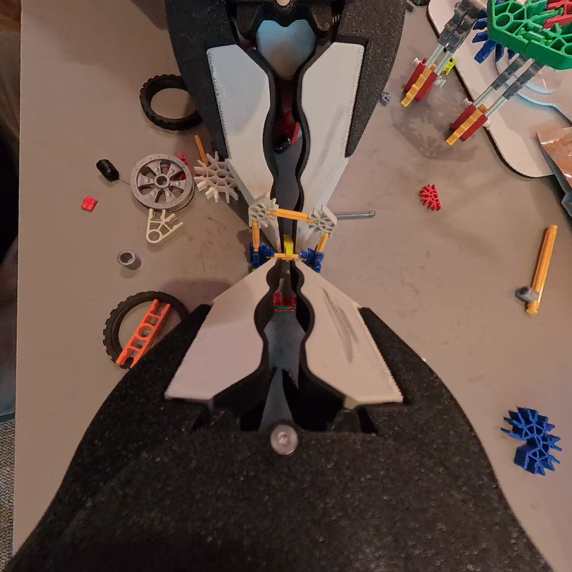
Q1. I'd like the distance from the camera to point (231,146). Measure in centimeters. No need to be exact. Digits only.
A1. 12

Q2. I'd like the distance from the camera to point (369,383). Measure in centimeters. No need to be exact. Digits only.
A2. 7

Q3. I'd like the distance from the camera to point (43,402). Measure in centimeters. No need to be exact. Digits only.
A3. 12

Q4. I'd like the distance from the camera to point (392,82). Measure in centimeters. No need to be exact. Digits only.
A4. 22

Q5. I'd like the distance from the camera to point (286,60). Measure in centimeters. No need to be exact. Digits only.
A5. 12

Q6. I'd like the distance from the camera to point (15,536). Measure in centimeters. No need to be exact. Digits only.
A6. 11

